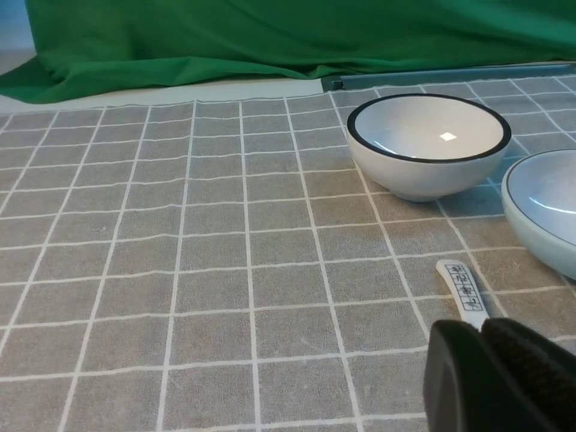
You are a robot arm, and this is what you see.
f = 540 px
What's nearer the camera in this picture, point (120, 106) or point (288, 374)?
point (288, 374)
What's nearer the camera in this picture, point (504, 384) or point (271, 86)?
point (504, 384)
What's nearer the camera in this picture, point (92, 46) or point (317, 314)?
point (317, 314)
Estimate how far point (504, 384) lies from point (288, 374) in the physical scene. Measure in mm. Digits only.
207
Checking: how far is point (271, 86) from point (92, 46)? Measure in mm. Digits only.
210
